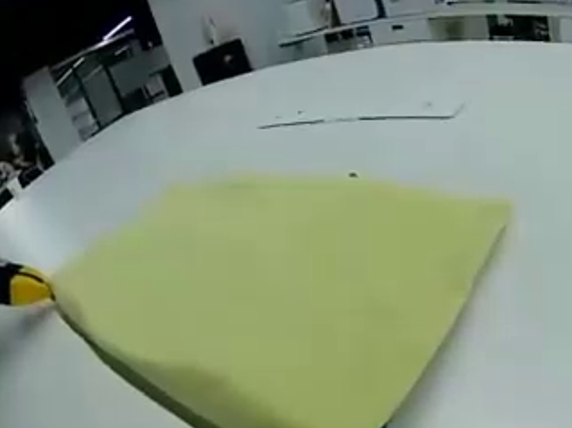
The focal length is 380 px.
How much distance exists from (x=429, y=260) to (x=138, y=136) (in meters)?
0.975

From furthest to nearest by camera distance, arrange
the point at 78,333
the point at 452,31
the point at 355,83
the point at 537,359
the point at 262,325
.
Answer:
the point at 452,31 > the point at 355,83 > the point at 78,333 > the point at 262,325 > the point at 537,359

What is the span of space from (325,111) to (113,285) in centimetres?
37.8

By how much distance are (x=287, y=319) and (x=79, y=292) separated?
0.825 feet

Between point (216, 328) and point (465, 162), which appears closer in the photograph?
point (216, 328)

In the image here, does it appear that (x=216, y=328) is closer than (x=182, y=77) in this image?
Yes

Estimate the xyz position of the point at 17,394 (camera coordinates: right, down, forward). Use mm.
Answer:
(-240, 139, 239)

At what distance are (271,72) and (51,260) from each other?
0.847 metres

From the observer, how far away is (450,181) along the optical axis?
28.0cm

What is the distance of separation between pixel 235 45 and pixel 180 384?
2.785 m

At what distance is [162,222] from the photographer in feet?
1.254

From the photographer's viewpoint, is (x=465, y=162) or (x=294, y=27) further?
(x=294, y=27)

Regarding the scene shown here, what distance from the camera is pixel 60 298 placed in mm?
343

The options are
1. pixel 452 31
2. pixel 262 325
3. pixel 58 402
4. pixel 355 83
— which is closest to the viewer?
pixel 262 325

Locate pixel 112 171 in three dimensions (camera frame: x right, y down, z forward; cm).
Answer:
(-37.3, -10.4, 75.2)

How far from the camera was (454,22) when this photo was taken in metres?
2.281

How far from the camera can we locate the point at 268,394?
0.152 m

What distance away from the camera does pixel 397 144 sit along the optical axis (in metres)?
0.372

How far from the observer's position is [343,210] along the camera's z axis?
26.2 cm

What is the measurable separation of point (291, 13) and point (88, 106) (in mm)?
4428

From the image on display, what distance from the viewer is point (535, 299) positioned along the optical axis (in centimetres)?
16.0

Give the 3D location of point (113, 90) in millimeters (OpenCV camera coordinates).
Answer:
(-2865, -2136, 5617)

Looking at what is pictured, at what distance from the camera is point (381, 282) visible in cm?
18.8
